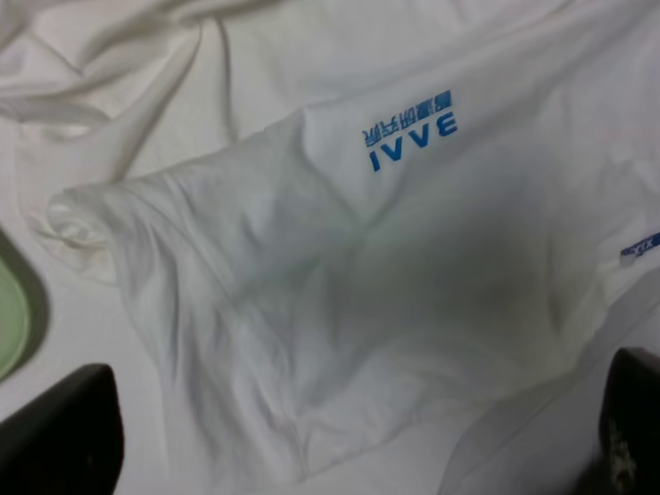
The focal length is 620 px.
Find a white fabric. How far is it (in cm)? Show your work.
Position in the image: (322, 301)
Endpoints: (49, 247), (628, 245)
Size in the image = sqrt((628 - 49)**2 + (247 - 245)**2) = 579 px
True size ~ 32.9 cm
Depth = focal length * true size / size in the image = 620 * 32.9 / 579 = 35.2 cm
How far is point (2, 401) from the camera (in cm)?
29.7
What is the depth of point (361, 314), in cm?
33.8
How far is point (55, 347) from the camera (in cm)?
30.1
